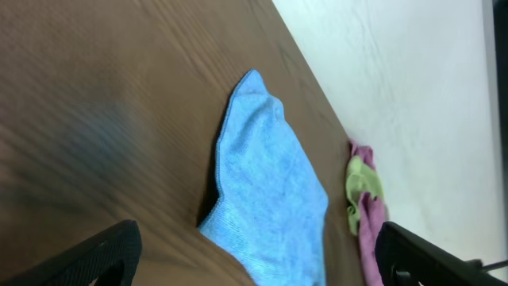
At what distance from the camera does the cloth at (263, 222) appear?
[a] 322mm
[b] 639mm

a

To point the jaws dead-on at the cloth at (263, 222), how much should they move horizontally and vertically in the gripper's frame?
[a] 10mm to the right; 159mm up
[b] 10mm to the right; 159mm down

b

